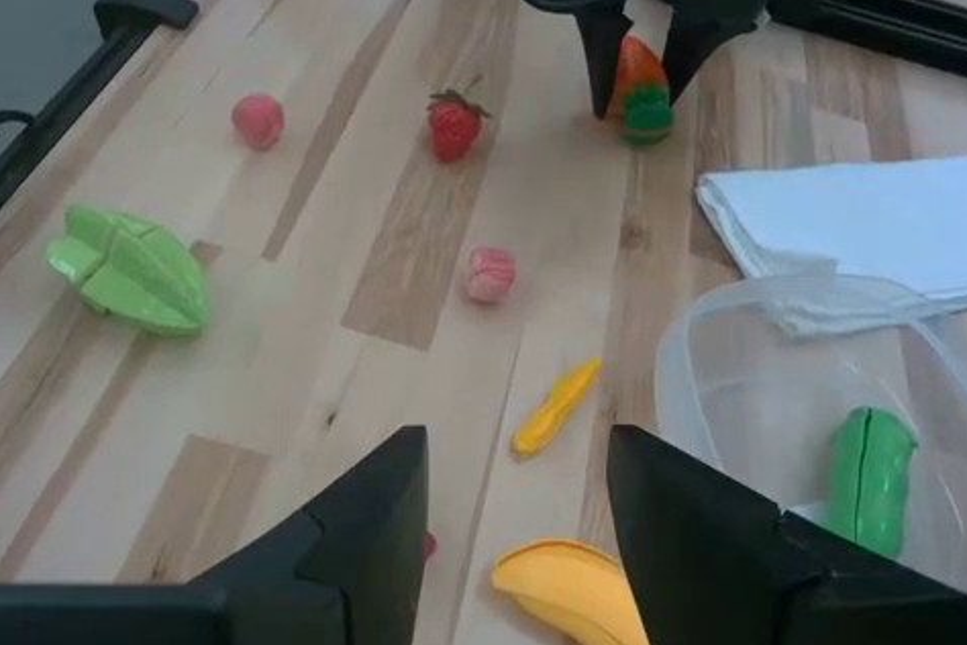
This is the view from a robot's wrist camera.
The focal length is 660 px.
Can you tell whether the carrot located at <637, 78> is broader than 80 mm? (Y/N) N.
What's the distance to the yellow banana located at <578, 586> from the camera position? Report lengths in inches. 10.0 in.
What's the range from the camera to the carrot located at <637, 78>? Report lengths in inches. 16.9 in.
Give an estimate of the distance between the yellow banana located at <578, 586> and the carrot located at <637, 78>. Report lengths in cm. 32.5 cm.
